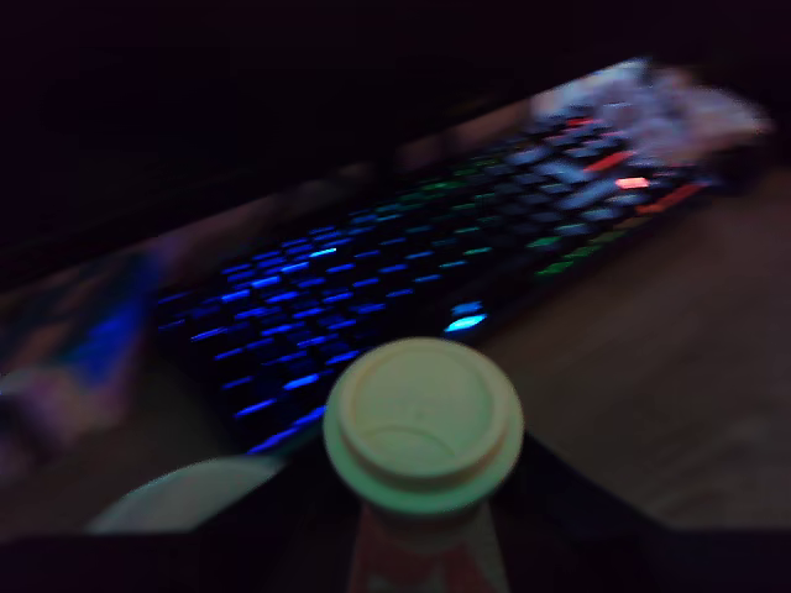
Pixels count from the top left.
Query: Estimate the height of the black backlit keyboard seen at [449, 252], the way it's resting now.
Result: 4.5 cm
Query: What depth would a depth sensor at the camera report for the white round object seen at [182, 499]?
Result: 18.3 cm
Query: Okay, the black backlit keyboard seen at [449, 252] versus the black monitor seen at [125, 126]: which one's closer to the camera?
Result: the black monitor
